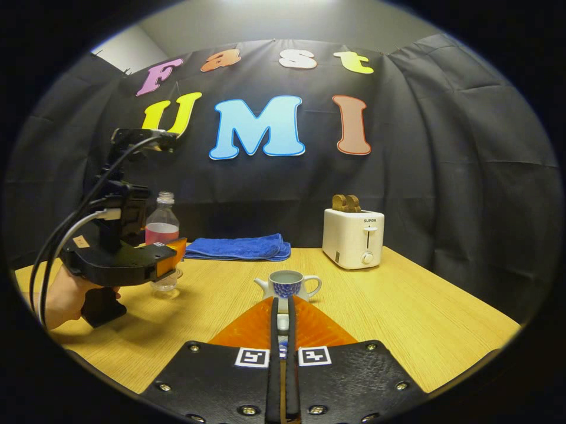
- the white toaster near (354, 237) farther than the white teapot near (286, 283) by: 16 cm
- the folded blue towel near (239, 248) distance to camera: 56 cm
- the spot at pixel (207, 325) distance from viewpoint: 22 cm
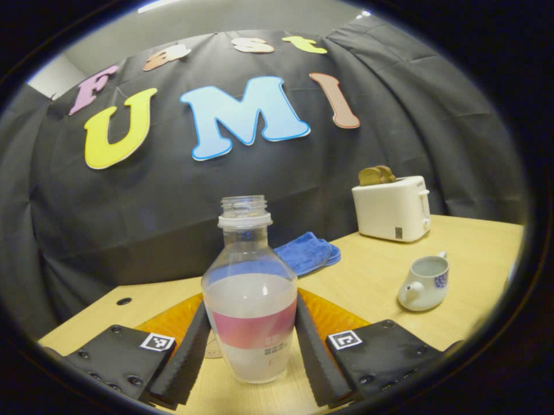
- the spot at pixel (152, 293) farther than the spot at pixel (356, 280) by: 8 cm
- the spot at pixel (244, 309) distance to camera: 8 cm
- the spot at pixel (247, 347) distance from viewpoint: 8 cm
